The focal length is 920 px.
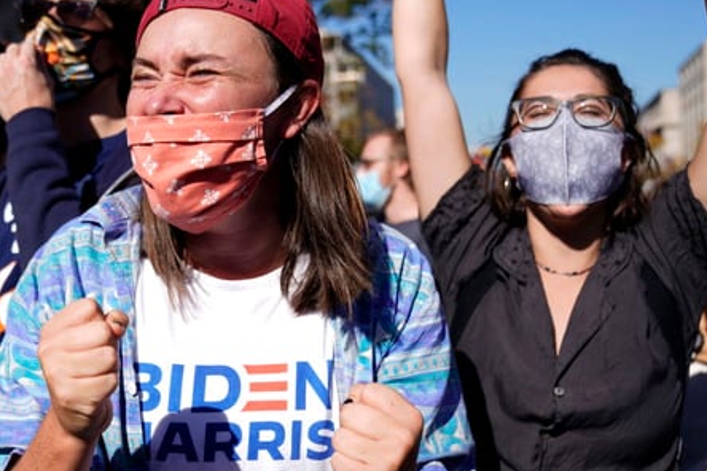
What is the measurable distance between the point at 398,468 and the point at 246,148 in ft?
2.09

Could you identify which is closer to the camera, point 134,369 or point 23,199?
point 134,369

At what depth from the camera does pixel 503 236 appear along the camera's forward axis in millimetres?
2528

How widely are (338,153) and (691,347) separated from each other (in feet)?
3.63

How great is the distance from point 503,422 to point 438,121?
821 millimetres

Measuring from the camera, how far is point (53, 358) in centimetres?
132

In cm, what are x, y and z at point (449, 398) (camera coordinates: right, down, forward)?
(18, 30, 174)

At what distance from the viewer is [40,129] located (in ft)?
7.02

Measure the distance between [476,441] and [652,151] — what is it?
3.31ft

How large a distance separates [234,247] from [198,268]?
0.08m

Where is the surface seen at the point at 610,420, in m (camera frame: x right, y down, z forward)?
(0.59, 0.43, 2.23)

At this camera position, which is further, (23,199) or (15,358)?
(23,199)

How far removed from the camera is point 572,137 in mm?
2451

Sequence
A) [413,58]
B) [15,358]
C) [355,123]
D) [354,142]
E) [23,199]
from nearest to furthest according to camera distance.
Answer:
[15,358] → [23,199] → [413,58] → [354,142] → [355,123]

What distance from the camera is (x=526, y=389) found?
7.41 feet

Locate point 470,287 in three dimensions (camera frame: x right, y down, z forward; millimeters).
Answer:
(301, 134, 2439)

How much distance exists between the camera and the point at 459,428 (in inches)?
68.4

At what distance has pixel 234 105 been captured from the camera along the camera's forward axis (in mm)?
1673

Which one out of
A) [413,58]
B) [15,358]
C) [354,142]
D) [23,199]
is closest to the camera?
[15,358]

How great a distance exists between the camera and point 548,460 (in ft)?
7.39

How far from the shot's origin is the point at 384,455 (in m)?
1.38

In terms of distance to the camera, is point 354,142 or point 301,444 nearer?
point 301,444

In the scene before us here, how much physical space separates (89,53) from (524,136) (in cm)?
120
